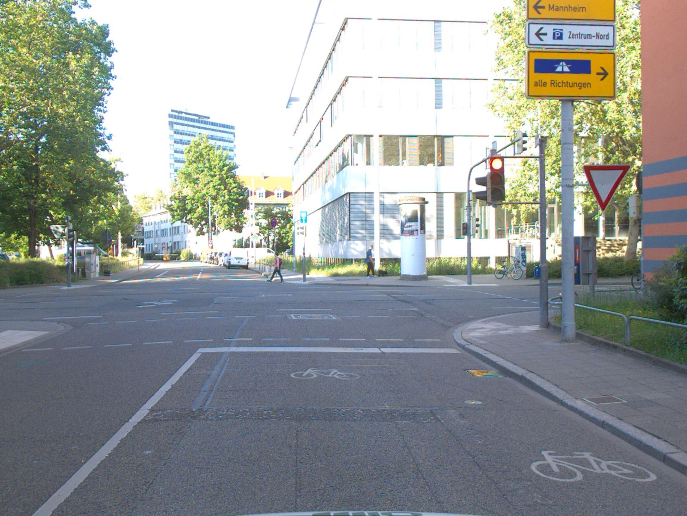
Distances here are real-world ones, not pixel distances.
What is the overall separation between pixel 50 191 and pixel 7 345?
3194 centimetres

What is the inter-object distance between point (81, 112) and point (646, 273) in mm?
27217

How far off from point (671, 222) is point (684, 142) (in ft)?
5.88

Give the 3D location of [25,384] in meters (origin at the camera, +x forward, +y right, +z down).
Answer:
(8.83, -4.08, 1.55)

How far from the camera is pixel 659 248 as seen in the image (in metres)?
16.9

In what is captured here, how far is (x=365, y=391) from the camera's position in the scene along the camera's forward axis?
7.84m

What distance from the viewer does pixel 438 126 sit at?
47.9m

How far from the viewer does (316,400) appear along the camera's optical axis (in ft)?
24.4

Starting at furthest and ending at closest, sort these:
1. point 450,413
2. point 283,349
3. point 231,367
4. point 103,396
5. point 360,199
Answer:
1. point 360,199
2. point 283,349
3. point 231,367
4. point 103,396
5. point 450,413

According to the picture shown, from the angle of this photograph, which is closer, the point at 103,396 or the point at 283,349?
the point at 103,396

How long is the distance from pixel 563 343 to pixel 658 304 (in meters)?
1.94

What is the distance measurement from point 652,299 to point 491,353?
3.08 meters

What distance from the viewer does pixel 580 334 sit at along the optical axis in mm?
11642

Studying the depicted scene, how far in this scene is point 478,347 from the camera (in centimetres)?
1150

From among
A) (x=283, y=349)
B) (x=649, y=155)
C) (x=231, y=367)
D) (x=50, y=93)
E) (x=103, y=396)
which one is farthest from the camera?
(x=50, y=93)

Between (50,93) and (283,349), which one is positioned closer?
(283,349)

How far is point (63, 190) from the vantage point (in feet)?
133

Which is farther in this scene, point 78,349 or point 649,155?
point 649,155

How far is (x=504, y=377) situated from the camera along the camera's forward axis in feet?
29.8

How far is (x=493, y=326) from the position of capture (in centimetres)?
1447

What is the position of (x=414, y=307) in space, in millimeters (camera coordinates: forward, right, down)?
(19132, 1959, 1298)

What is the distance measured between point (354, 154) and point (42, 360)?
42.0 meters

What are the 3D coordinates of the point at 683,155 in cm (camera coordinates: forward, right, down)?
(1592, 775, -223)
